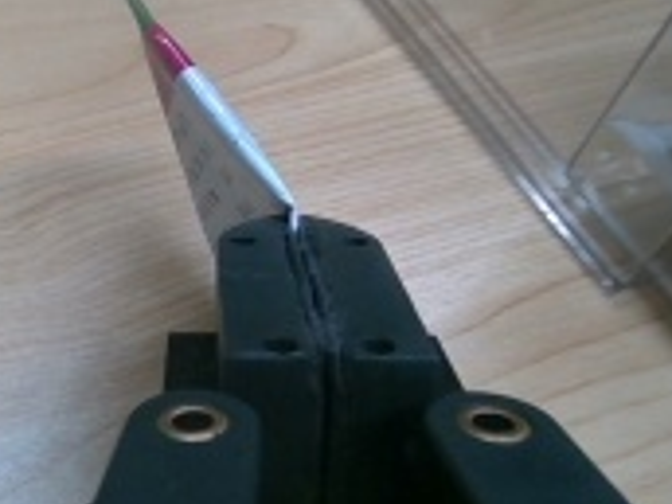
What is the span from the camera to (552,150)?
0.708ft

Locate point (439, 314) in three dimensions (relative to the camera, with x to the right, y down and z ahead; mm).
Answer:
(21, 13, 186)

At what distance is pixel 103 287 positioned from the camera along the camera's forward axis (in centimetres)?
16.5

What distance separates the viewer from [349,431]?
0.081 metres

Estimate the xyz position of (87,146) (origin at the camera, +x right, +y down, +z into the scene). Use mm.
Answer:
(-57, -24, 187)

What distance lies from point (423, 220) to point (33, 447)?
4.03 inches

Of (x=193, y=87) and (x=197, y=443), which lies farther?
(x=193, y=87)

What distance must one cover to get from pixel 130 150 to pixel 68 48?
37mm

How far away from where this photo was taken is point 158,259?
0.173 m

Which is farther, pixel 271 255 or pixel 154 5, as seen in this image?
pixel 154 5

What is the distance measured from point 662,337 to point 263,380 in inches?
5.60

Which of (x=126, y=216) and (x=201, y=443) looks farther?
(x=126, y=216)

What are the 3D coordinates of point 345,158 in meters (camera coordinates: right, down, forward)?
(0.002, -0.023, 0.207)

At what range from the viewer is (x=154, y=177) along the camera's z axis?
7.34 inches

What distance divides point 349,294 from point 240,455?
2.9cm

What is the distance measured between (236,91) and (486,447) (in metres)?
0.154

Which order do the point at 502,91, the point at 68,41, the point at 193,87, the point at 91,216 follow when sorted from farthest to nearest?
the point at 502,91, the point at 68,41, the point at 91,216, the point at 193,87

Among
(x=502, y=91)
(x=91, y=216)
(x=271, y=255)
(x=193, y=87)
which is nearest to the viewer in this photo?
(x=271, y=255)

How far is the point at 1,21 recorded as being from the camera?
204mm

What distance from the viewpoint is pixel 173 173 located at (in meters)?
0.189

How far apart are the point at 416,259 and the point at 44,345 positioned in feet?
0.274

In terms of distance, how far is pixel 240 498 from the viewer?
62mm

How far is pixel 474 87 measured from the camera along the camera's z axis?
22.8 centimetres
